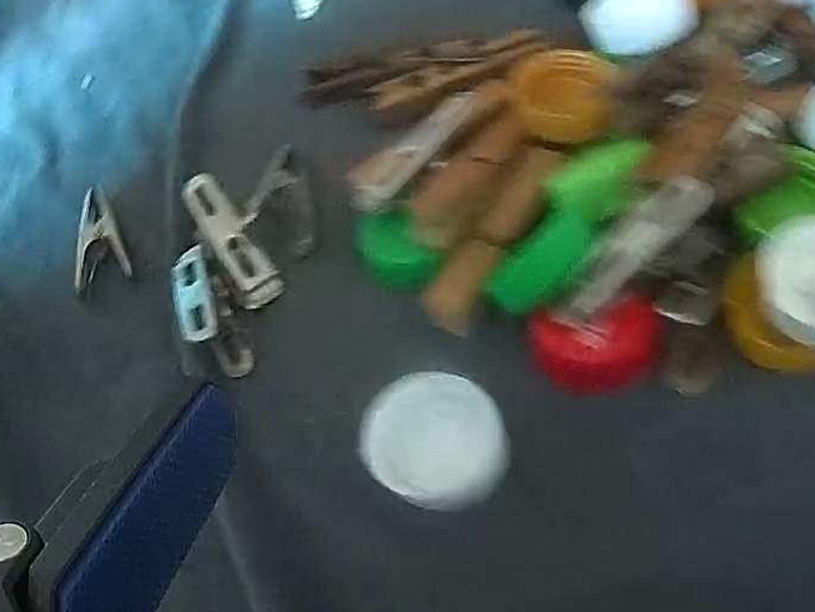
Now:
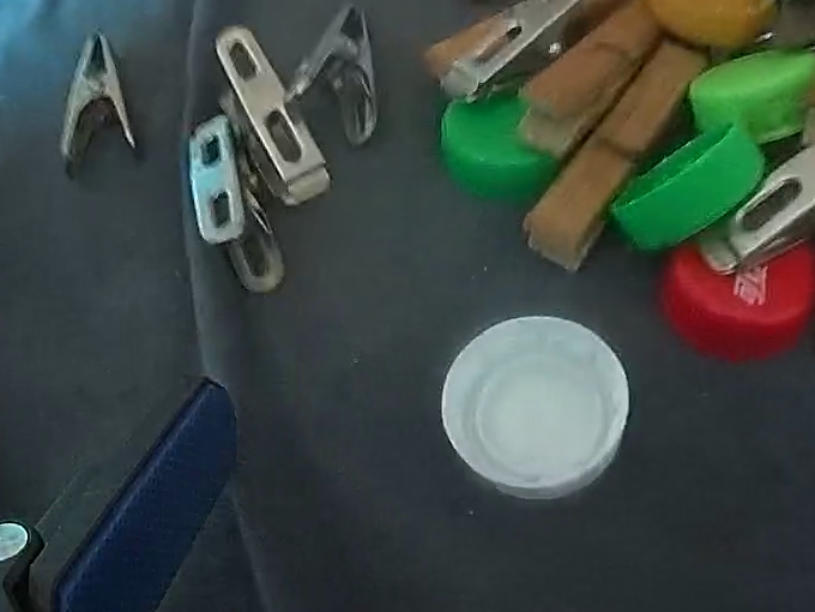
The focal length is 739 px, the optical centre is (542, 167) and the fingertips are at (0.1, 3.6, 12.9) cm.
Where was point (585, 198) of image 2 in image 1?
[466, 280]
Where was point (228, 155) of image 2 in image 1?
[203, 275]
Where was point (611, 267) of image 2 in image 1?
[492, 330]
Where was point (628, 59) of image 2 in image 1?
[495, 165]
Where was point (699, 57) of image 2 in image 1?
[557, 153]
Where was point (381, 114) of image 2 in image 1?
[317, 229]
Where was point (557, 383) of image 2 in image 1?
[451, 422]
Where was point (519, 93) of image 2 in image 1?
[413, 204]
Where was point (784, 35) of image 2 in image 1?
[630, 123]
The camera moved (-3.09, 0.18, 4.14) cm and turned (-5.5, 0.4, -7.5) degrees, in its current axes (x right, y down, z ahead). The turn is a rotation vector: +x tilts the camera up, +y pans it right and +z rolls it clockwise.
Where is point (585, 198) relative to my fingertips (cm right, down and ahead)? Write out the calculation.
Same point in image 1: (466, 280)
Lens distortion: small
Corrected for the turn = (466, 280) rotated by (5.5, -0.4, 7.5) degrees = (452, 197)
Disparity in x = 452 - 585 = -133 px
Pixels from centre = 452 - 542 = -90 px
Depth = (focal length × move right - pixels from centre × move ahead) / disparity = (739 × (-3.09) - (-90) × 4.14) / (-133) = (-2283.51 - (-372.6)) / (-133) = -1910.91 / (-133) = 14.4 cm
Right of the camera = (x - centre x) × depth / focal length = (585 - 542) × 14.4 / 739 = 0.8 cm
Down from the camera = (y - centre y) × depth / focal length = (198 - 167) × 14.4 / 739 = 0.6 cm
From the fingertips = (right, down, depth) - fingertips = (0.8, 0.6, 14.4) - (0.1, 3.6, 12.9) = (0.7, -3.0, 1.5) cm
Would the fingertips close on that exact spot? no
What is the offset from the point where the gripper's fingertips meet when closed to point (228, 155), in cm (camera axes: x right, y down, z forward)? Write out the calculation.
Same point in image 1: (203, 275)
Lens distortion: too large to triangulate
Depth by eye ≈ 14.8 cm
Right of the camera ≈ -6.7 cm
Down from the camera ≈ -0.3 cm
From the fingertips = (right, down, depth) - fingertips = (-6.7, -0.3, 14.8) - (0.1, 3.6, 12.9) = (-6.8, -3.9, 1.9) cm
Would the fingertips close on that exact spot? no
